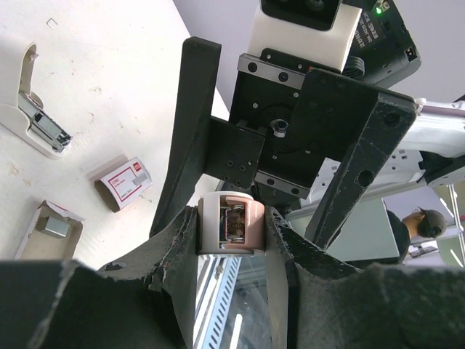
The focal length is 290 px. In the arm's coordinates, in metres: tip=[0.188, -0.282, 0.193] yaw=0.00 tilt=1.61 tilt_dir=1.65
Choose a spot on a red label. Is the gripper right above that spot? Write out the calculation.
Red label: at (123, 182)
Where the gripper would land: (32, 281)
Offset right in the picture ~ 0.030 m
Offset up in the picture ~ 0.121 m
Picture right, in the arm's axes = (cos(yaw), sin(yaw)) = (cos(0.00), sin(0.00)) = (1.000, 0.000)
Picture up, in the arm's axes = (-sin(yaw), cos(yaw)) = (0.000, 1.000)
Move = offset right * picture right + offset up * picture up = 0.030 * (1.000, 0.000) + 0.121 * (0.000, 1.000) = (0.030, 0.121) m
Target = tip + move = (0.188, -0.282) + (0.030, 0.121) = (0.218, -0.161) m
Distance to move = sqrt(0.030**2 + 0.121**2) = 0.125 m
Lined up (within 0.02 m)? 0.125 >= 0.02, so no
